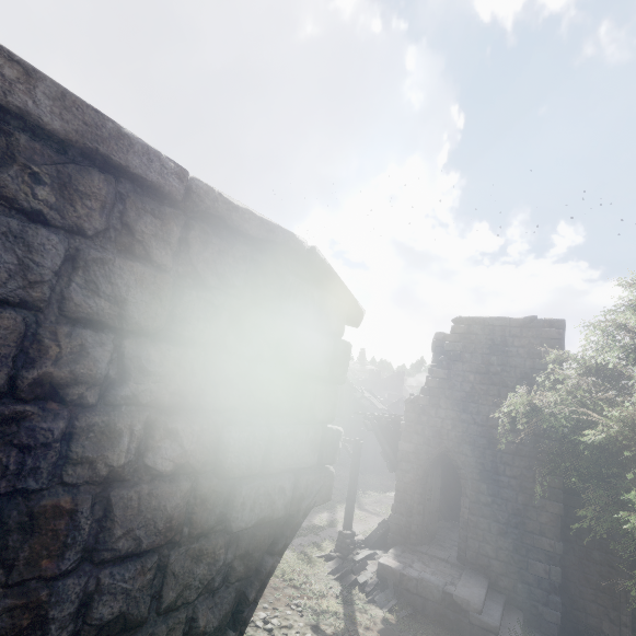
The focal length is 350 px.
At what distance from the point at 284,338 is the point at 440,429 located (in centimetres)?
1369

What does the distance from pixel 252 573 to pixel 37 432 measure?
2.01 metres

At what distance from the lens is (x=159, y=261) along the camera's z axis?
2.17 metres

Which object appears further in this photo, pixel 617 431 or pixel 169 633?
pixel 617 431

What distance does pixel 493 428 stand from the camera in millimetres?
13732

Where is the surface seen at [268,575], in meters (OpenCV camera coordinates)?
(-0.40, 2.11, 2.92)

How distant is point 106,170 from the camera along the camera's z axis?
1.93 m

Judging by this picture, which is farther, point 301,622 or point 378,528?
point 378,528

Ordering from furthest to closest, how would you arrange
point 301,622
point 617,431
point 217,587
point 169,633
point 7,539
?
point 301,622, point 617,431, point 217,587, point 169,633, point 7,539

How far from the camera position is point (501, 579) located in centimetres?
1243

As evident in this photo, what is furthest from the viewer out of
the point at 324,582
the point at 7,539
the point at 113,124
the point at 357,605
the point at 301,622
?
the point at 324,582

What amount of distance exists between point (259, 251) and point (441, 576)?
14.2m

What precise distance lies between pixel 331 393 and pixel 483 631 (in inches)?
480

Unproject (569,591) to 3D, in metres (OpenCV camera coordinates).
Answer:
(8.96, 9.71, 12.22)

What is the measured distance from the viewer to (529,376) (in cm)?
1353

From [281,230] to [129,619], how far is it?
108 inches

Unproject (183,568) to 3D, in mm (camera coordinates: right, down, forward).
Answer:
(-872, 1636, 2343)

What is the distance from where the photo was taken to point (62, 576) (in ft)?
5.97

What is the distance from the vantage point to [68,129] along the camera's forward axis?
69.3 inches

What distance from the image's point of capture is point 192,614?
7.88 feet

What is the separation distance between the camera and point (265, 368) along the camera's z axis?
9.49ft

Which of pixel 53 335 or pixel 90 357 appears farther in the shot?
pixel 90 357

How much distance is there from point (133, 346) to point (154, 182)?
0.97 metres
